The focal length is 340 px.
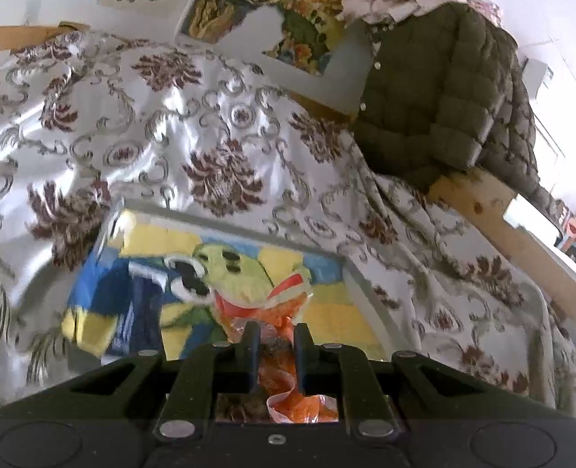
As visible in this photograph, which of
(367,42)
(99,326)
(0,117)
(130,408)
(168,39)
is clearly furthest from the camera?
(367,42)

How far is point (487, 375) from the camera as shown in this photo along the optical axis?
41.1 centimetres

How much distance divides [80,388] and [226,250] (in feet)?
1.271

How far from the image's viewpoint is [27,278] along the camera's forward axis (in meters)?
0.220

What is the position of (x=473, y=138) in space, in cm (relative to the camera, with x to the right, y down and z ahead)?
(46.3, -24.3, 73.3)

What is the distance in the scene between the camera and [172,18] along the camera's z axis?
90.6 centimetres

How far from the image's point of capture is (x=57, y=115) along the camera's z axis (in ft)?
1.560

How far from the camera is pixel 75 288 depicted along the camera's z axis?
22.8cm

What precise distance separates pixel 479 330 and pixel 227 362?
48.9 cm

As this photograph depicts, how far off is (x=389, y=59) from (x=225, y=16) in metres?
0.554

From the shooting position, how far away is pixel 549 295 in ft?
1.655

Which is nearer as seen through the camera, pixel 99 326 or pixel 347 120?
pixel 99 326

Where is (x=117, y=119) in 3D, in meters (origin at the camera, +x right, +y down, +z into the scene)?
(-0.300, -0.206, 0.522)

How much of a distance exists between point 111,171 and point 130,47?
47.2 cm

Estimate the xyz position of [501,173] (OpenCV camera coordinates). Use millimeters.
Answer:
(607, -179, 817)

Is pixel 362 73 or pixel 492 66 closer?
pixel 492 66

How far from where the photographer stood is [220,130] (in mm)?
652

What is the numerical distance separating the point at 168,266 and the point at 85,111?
37.0 centimetres

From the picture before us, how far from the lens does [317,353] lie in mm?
103

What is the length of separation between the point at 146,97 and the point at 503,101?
0.967 m

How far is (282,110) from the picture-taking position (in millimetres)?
781

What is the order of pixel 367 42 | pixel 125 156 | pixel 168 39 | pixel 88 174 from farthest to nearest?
pixel 367 42 > pixel 168 39 > pixel 125 156 > pixel 88 174

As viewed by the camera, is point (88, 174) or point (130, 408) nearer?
point (130, 408)
